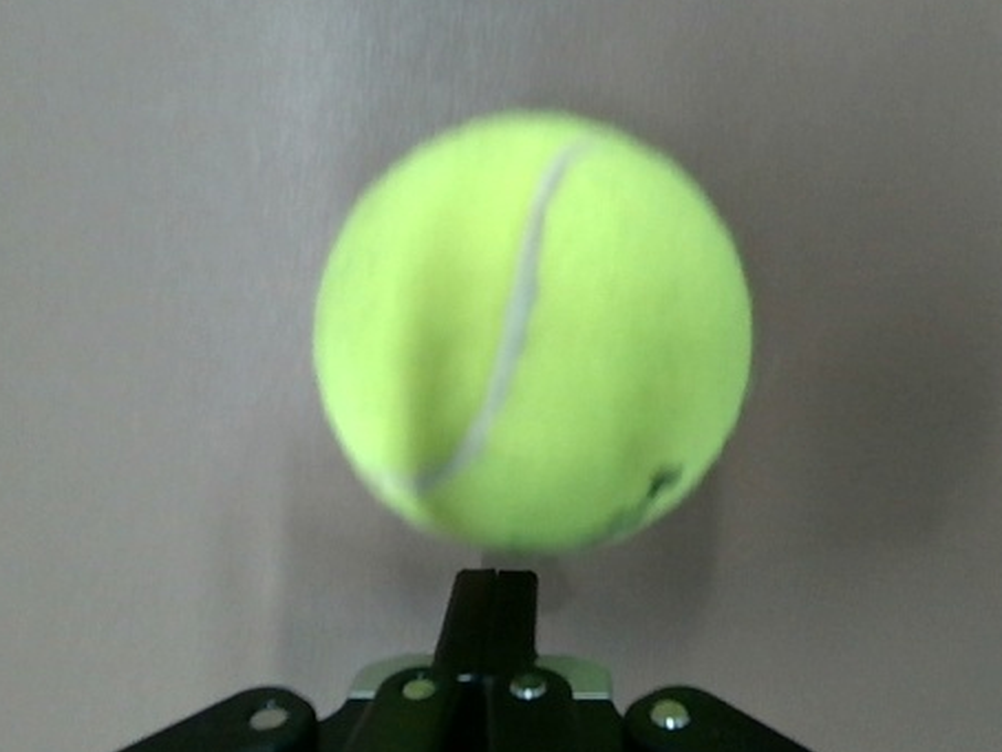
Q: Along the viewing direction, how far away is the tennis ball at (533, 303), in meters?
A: around 0.121 meters
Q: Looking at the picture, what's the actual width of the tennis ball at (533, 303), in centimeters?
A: around 6.7 centimeters
